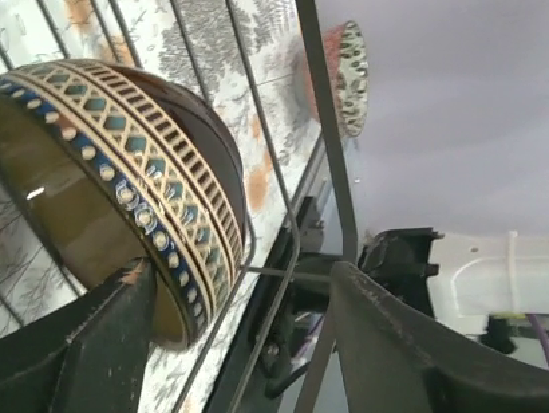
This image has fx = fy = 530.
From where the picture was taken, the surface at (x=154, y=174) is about 13.0 centimetres away.
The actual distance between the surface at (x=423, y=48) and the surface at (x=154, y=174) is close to 57.9 centimetres.
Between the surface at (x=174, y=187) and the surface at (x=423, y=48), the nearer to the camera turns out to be the surface at (x=174, y=187).
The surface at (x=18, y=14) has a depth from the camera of 22.7 centimetres.
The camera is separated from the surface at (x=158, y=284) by 14.9 centimetres.
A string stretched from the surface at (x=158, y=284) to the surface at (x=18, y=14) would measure 15.6 centimetres.
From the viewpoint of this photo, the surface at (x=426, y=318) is 10.2 centimetres away.
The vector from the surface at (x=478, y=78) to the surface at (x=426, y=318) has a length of 61.2 centimetres.
